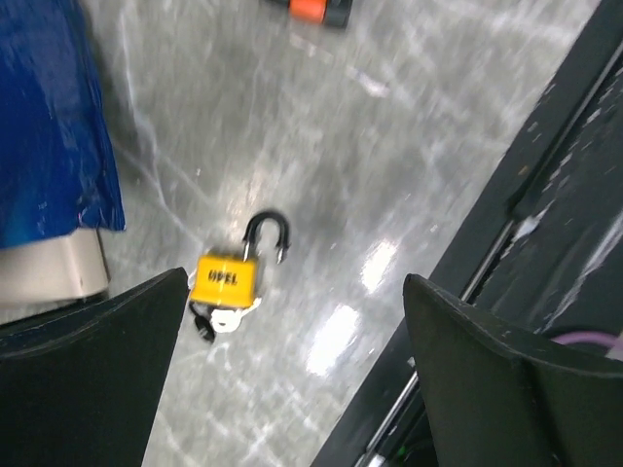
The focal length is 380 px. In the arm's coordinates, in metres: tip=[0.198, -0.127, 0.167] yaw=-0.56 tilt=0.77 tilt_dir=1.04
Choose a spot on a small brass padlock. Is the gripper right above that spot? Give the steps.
Small brass padlock: at (226, 279)
Spot straight below the gripper: (311, 236)
Gap right in the image ≈ -0.063 m
Gap up in the image ≈ -0.030 m
Image right, in the arm's axes = (cos(yaw), sin(yaw)) = (cos(-0.56), sin(-0.56)) = (0.847, -0.531)
Image up, in the arm's axes = (-sin(yaw), cos(yaw)) = (0.531, 0.847)
Move = gap right × image right + gap up × image up = -0.063 × (0.847, -0.531) + (-0.030) × (0.531, 0.847) = (-0.069, 0.008) m
Goal = tip + move = (0.198, -0.127) + (-0.069, 0.008) = (0.129, -0.119) m
Length of the move = √((-0.069)² + 0.008²) = 0.069 m
Lined up (within 0.02 m)? 0.069 ≥ 0.02, so no
